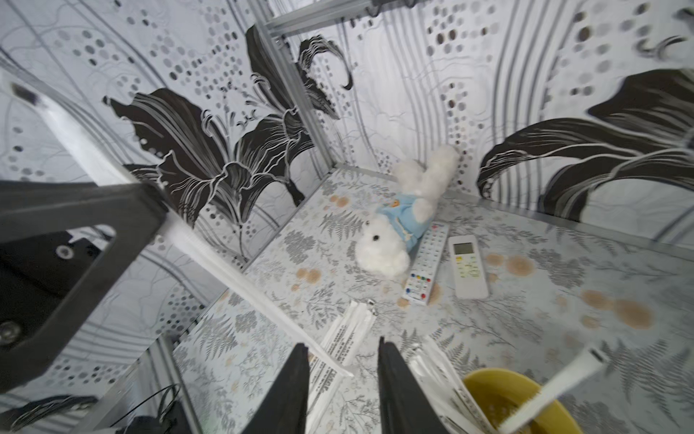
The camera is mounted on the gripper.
distance from the surface at (161, 404) to the surface at (433, 49) (inches):
35.2
distance from the surface at (600, 60) to the surface at (429, 319) (inches):
17.1
distance from the surface at (160, 83) to the surface at (166, 366) (inches):
24.8
distance camera to the surface at (161, 404) (inches):
21.5
closer to viewer the surface at (166, 366) vs the surface at (476, 247):
surface at (476, 247)
